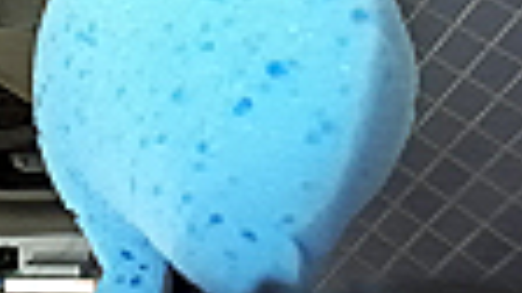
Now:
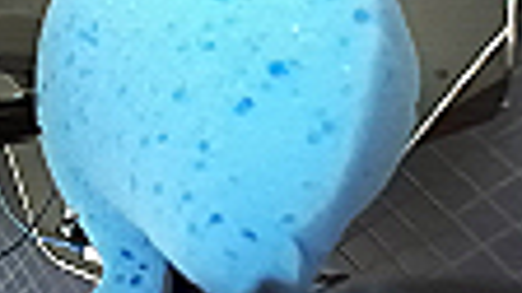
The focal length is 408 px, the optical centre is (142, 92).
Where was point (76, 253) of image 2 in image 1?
out of view
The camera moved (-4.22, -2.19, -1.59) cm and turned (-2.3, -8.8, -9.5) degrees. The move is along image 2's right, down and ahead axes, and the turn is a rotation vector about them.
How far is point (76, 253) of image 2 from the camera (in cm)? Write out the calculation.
In image 1: out of view, so can't triangulate
Depth ≈ 49.9 cm
